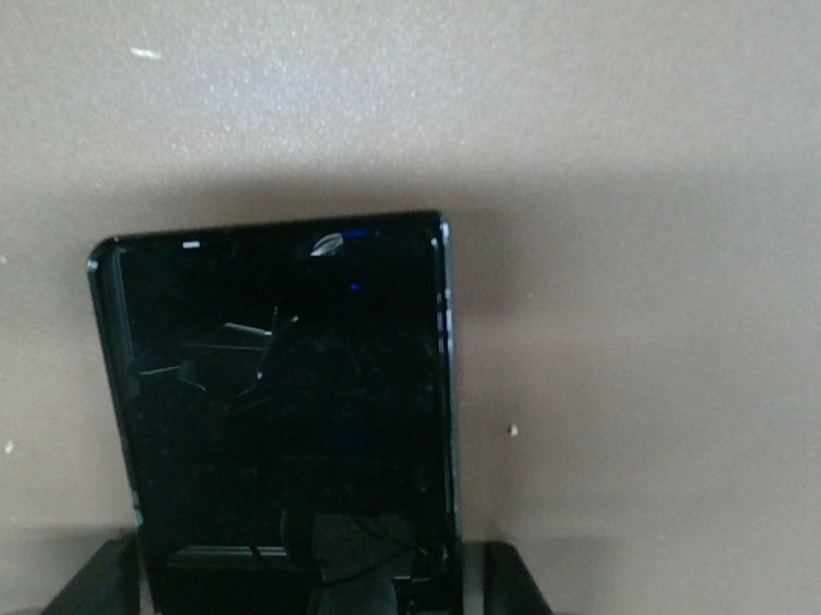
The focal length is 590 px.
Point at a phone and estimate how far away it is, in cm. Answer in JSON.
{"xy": [279, 363], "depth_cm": 11.4}
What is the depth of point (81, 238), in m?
0.12
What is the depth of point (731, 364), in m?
0.13
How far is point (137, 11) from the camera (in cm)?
11.1
